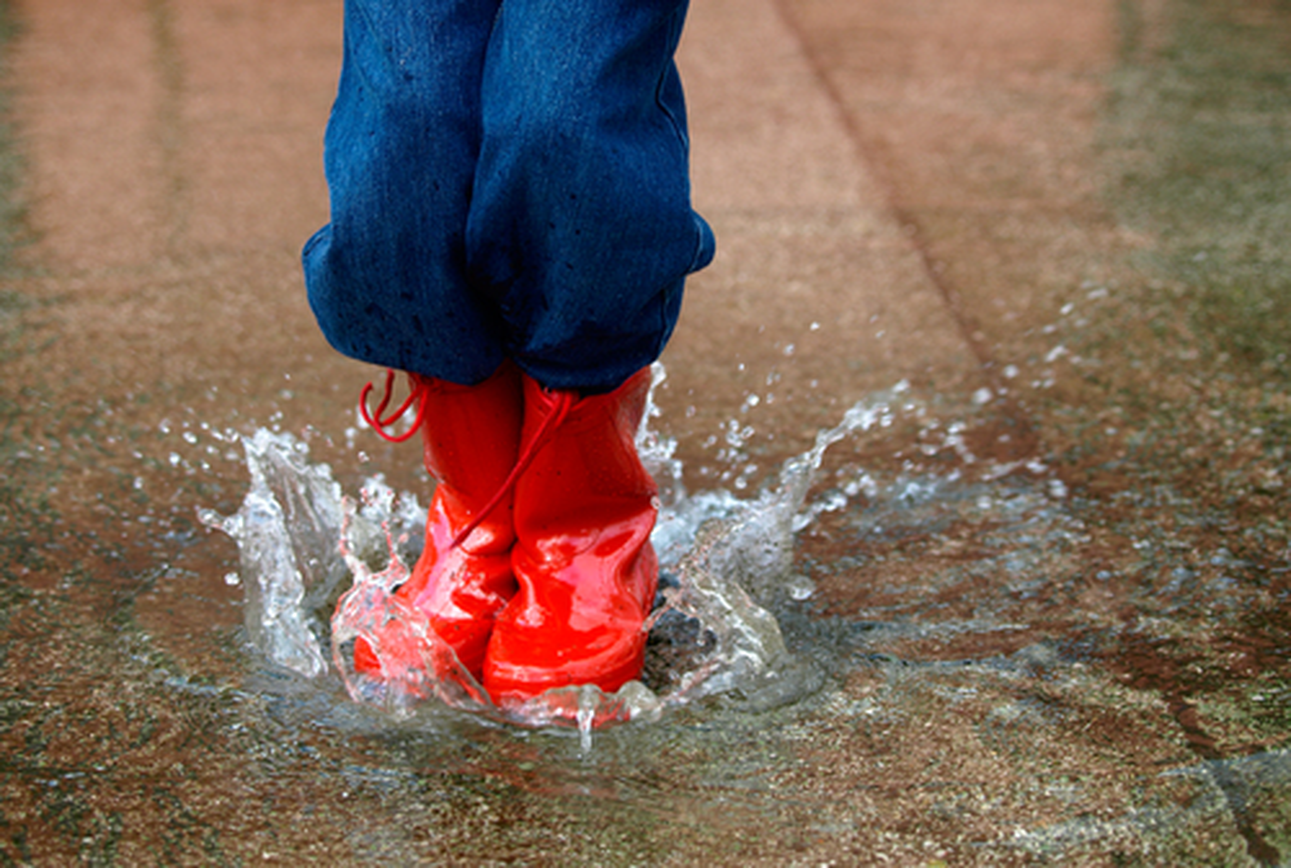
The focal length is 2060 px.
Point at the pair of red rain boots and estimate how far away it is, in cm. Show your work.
Location: (533, 533)
Edges: (515, 368), (543, 691)
Size in the image = sqrt((543 - 515)^2 + (691 - 368)^2) = 324 px
Real size: about 17.0 cm
Distance = focal length * real size / size in the image = 2060 * 17.0 / 324 = 108.1 cm
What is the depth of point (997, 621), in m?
1.119
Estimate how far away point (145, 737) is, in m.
1.014
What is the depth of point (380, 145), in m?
0.995
